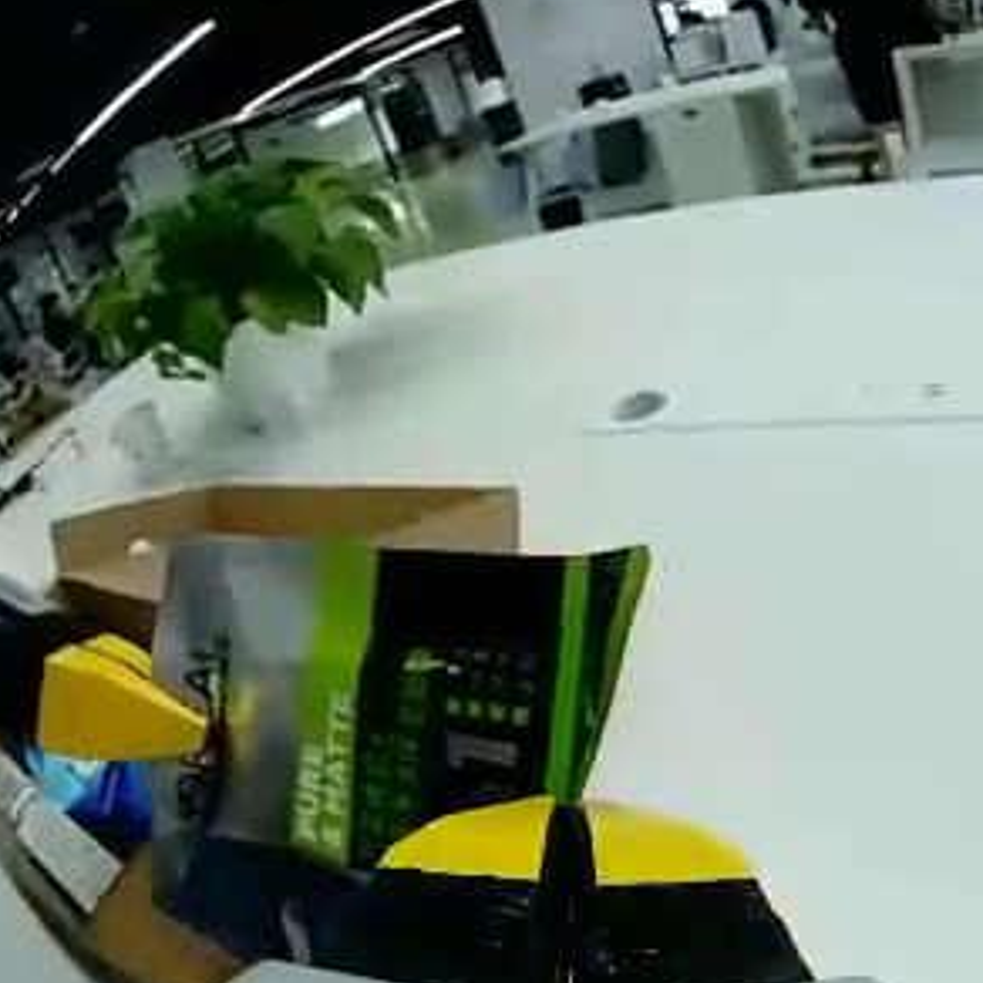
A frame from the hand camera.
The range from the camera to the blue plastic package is 27.2 cm.
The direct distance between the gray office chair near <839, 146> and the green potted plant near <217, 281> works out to 279.8 cm.
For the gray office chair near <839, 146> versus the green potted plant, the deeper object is the gray office chair.
